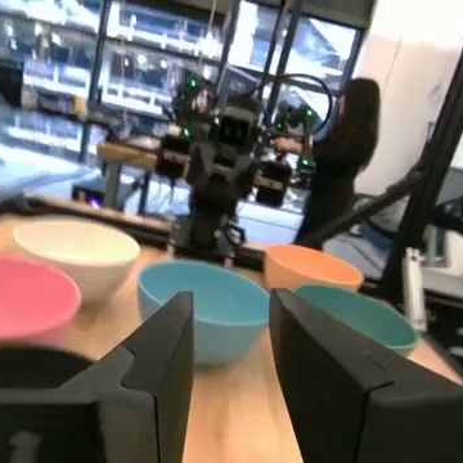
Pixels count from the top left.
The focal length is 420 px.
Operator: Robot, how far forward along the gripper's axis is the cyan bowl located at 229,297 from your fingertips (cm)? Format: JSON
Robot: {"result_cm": 34.1}
